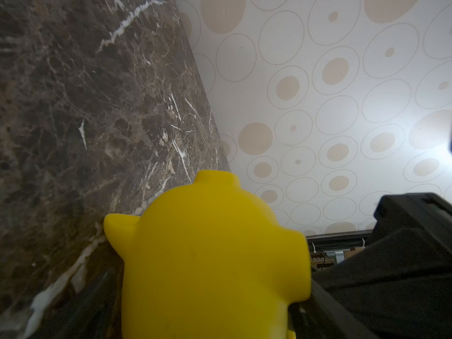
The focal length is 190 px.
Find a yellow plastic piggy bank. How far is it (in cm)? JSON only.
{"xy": [216, 273], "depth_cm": 8.2}
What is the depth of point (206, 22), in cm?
46.7
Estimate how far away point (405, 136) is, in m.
0.53
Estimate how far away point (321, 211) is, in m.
0.70
